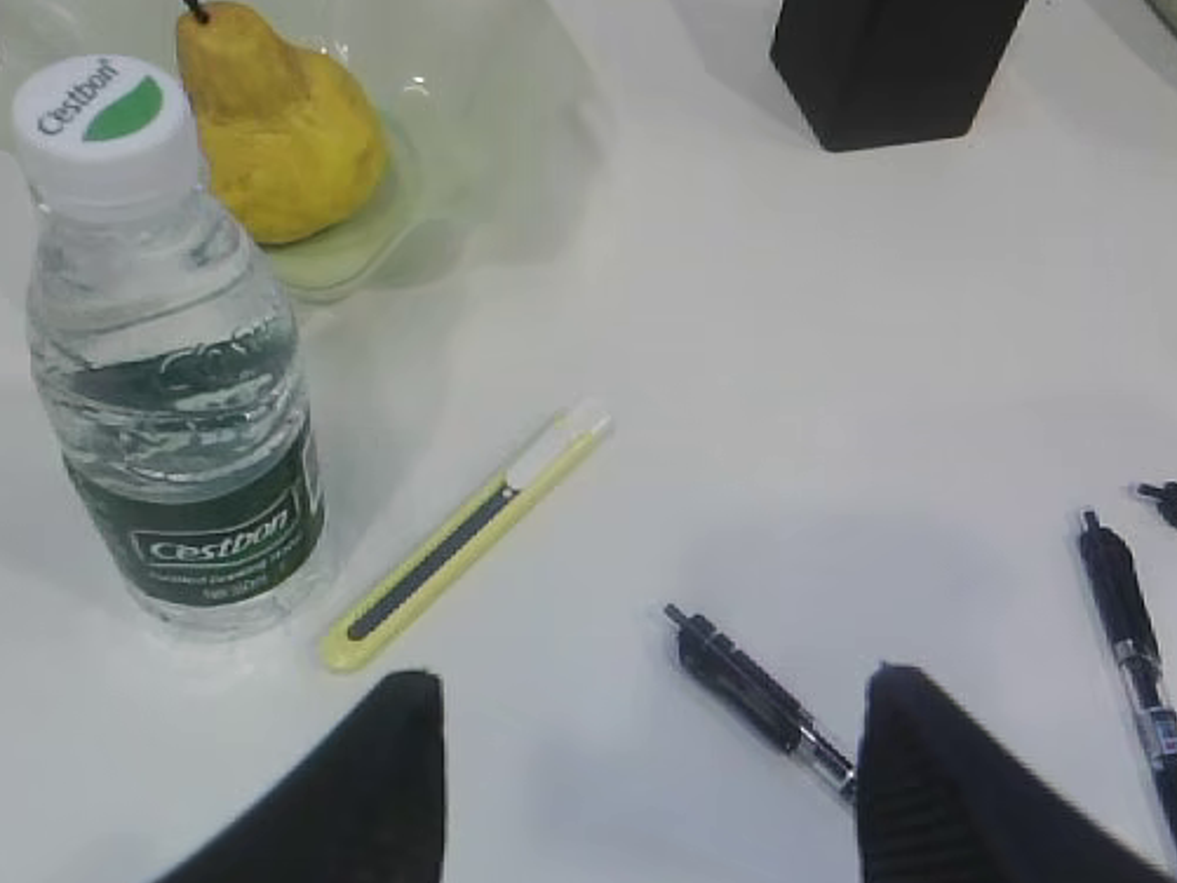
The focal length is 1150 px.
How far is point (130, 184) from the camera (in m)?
0.222
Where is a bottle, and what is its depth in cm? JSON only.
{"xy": [163, 322], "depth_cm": 24.7}
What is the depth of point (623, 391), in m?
0.427
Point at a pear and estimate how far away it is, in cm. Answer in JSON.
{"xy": [287, 123], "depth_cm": 40.2}
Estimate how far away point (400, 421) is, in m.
0.408
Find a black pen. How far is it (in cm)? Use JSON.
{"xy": [1107, 557], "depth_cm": 39.6}
